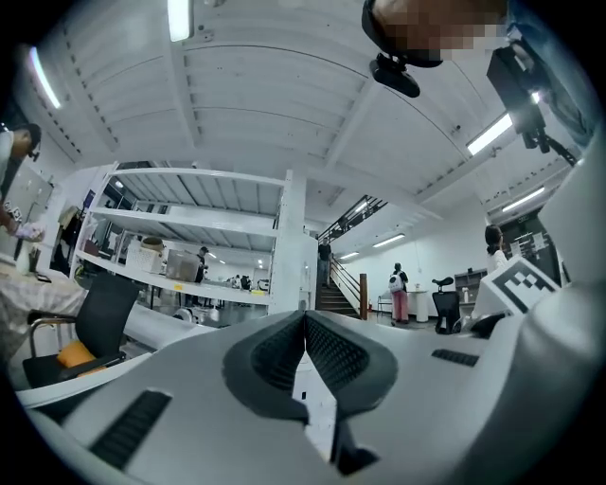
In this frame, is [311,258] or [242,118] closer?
[242,118]

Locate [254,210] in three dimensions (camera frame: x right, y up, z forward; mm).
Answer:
(-531, 353, 1487)

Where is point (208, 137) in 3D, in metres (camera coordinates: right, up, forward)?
(-1.314, 1.471, 1.509)

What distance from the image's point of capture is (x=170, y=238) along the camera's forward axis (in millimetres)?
1187

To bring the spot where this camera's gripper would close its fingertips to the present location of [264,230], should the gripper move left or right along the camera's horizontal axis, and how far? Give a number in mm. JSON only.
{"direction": "left", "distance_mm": 256}

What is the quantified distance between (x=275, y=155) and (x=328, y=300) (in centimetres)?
366.9

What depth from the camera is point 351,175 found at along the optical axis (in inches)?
77.26

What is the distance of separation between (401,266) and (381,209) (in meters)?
1.882

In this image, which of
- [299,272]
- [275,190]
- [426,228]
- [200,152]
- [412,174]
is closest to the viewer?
[275,190]

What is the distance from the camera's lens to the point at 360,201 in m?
4.535

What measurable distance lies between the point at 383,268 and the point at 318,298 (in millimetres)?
2472

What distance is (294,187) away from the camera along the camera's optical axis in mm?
1604

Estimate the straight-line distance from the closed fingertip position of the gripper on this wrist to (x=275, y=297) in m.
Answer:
0.752

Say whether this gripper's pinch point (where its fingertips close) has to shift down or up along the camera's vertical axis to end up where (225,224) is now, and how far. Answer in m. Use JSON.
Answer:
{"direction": "up", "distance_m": 0.170}

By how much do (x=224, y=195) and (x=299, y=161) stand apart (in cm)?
110.9

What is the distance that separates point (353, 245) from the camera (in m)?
5.256

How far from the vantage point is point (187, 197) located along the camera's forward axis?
1210mm

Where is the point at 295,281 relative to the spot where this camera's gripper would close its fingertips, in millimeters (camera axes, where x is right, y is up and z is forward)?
(-74, -298, 1159)

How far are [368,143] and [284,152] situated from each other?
1.142m

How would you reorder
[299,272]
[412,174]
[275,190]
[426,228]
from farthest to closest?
1. [426,228]
2. [412,174]
3. [299,272]
4. [275,190]

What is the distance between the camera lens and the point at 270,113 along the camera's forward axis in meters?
1.282

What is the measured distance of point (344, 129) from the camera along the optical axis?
1.338 meters

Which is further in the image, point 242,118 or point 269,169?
point 269,169

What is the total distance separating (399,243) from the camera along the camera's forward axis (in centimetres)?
387.5

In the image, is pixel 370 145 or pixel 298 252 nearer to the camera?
pixel 298 252

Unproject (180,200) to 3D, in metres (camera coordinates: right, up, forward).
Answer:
(-1.349, 0.472, 1.254)

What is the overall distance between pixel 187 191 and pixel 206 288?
3.371ft
